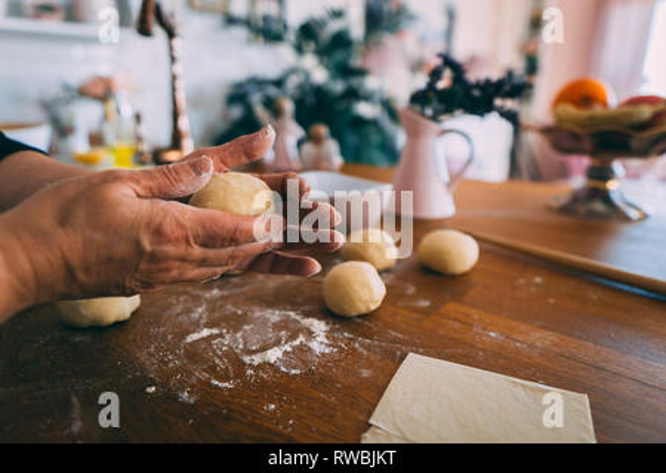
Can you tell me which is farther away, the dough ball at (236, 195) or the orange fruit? The orange fruit
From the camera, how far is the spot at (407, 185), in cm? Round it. Approx. 59 centimeters
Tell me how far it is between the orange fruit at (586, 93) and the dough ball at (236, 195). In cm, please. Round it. Approx. 52 centimeters
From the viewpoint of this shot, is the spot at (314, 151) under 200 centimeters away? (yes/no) Yes
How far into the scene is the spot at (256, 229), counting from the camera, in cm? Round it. Approx. 30 centimeters
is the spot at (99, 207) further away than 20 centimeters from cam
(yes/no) Yes
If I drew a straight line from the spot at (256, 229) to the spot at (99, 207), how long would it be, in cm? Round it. Approx. 9 centimeters
